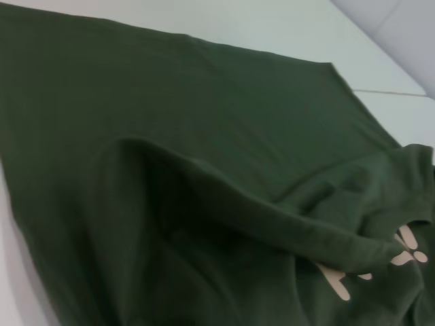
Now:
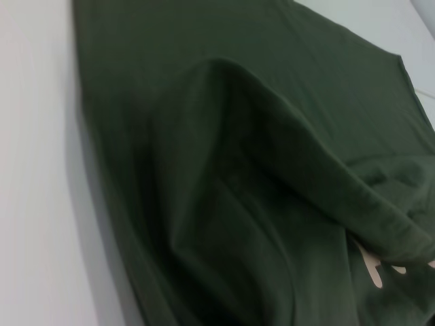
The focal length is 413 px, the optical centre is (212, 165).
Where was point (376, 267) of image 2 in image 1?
[341, 280]
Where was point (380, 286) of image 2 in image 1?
[347, 298]
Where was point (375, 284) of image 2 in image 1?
[342, 298]
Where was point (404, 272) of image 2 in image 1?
[369, 277]
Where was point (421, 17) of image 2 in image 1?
[351, 18]
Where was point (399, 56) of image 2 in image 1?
[331, 63]
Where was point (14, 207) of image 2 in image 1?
out of view
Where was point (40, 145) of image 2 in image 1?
out of view
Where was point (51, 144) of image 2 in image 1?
out of view
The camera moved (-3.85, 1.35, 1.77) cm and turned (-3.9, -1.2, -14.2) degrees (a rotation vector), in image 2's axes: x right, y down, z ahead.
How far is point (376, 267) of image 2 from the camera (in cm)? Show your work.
In image 1: (341, 280)
Lens distortion: small
Corrected for the turn = (341, 280) rotated by (3.9, 1.2, 14.2) degrees = (320, 280)
Disparity in x = 320 - 376 = -56 px
Pixels from centre = 320 - 212 = 108 px
Depth = (focal length * move right - pixels from centre * move ahead) / disparity = (413 * (-3.85) - 108 * 1.77) / (-56) = (-1590.05 - 191.16) / (-56) = -1781.21 / (-56) = 31.8 cm
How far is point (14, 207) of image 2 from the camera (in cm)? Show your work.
In image 1: out of view, so can't triangulate
Depth by eye ≈ 18.5 cm
